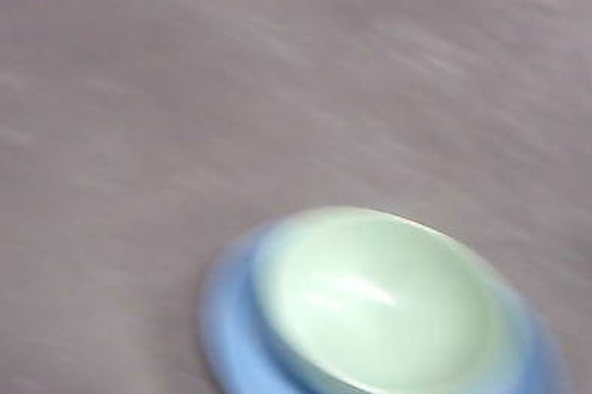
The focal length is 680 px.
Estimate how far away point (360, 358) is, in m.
0.417
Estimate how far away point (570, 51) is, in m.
0.731
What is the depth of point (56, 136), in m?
0.529
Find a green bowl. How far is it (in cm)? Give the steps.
Position in the image: (383, 312)
Edge pixels: (276, 338), (497, 278)
Apparent span = √((497 - 276)² + (338 - 278)²) = 229 px
Actual span ≈ 14.1 cm
Depth = focal length · actual span / apparent span = 680 · 14.1 / 229 = 41.9 cm
